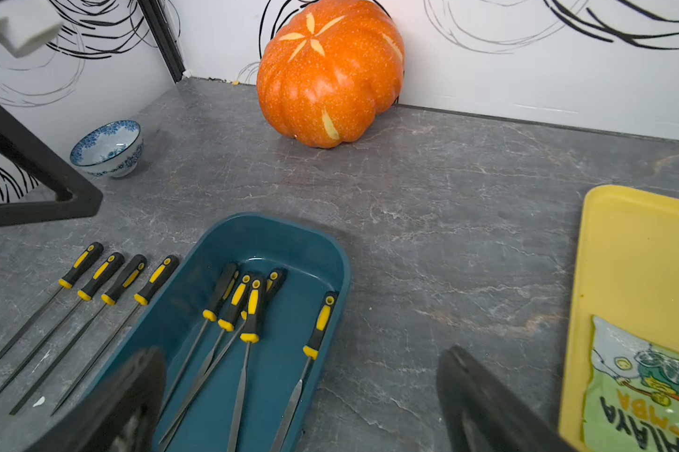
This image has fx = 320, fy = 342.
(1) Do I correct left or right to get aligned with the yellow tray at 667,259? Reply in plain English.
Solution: Relative to my fingers, the yellow tray at 667,259 is on my right.
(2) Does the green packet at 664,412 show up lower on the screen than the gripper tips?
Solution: Yes.
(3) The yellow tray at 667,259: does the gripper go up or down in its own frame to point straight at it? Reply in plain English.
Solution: For pointing at the yellow tray at 667,259, the required vertical shift in the gripper's own frame is down.
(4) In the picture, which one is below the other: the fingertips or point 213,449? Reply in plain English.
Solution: In the picture, point 213,449 is below the fingertips.
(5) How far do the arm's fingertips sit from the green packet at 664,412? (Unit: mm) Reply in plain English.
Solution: Distance from the claw tips to the green packet at 664,412 is estimated at 306 mm.
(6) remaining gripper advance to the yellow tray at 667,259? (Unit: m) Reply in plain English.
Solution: Counting only the direction the gripper points, the yellow tray at 667,259 is ahead of the jaw tips by 0.175 m.
